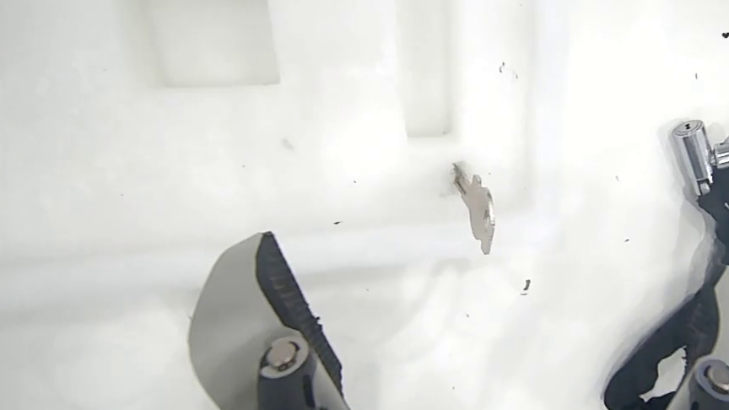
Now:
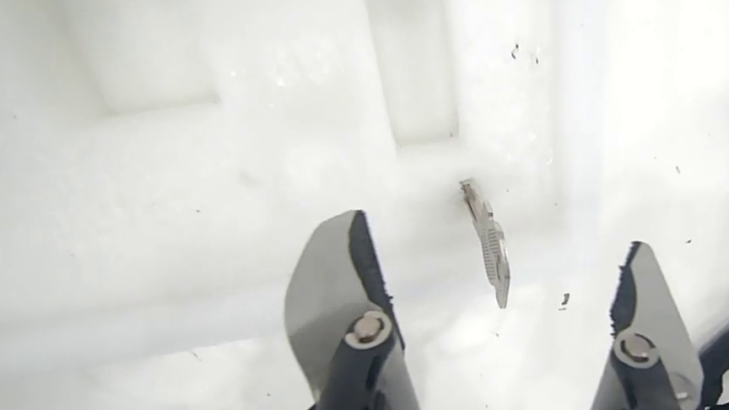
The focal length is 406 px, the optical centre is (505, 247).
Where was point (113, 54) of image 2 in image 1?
[193, 37]
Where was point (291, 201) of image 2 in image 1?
[320, 167]
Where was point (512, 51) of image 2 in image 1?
[500, 67]
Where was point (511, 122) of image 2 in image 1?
[495, 121]
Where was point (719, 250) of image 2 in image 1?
[651, 250]
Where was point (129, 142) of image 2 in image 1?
[196, 106]
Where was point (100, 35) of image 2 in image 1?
[185, 21]
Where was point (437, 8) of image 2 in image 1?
[447, 33]
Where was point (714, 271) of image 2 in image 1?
[648, 268]
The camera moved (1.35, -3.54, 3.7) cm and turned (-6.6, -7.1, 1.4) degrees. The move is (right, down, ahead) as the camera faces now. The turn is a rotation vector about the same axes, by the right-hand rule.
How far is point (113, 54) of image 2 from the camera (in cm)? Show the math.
Match in image 1: (193, 37)
Lens distortion: too large to triangulate
Estimated depth ≈ 10.7 cm
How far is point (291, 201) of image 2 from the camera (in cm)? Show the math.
Match in image 1: (320, 167)
Lens distortion: small
Without the rotation = (320, 167) rotated by (6.6, 7.1, -1.4) degrees = (371, 126)
Parallax in x = 371 − 291 = 80 px
Pixels from centre = 371 − 505 = -134 px
Depth = (focal length × move right − pixels from centre × move ahead) / parallax = (406 × 1.35 − (-134) × 3.7) / 80 = (548.1 − (-495.8)) / 80 = 1043.9 / 80 = 13.0 cm
